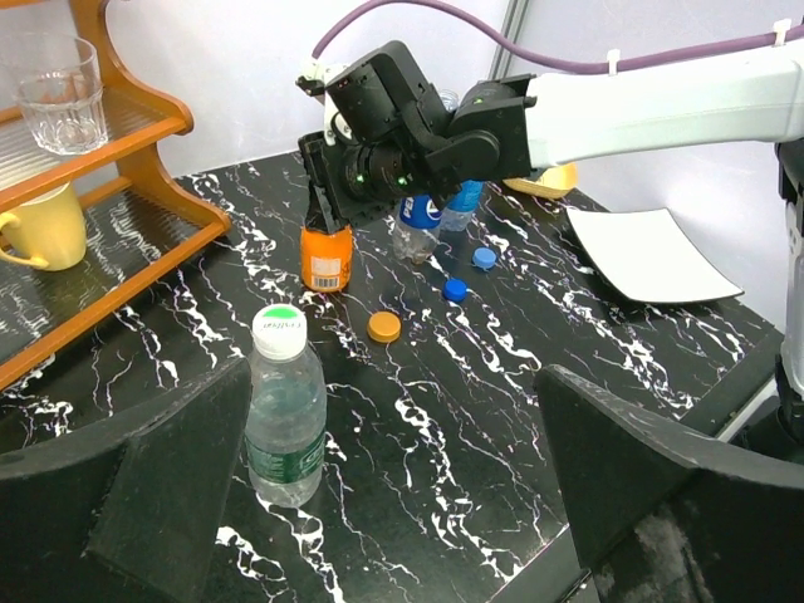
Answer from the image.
> What's the distance between the gripper's fingertips and the orange bottle in centimeters? Tell me briefly.
About 44.7 cm straight-line.
> What's the distance between the gripper's fingertips and the cap at pixel <280, 323> in centimeters? Tell me briefly.
About 16.0 cm straight-line.
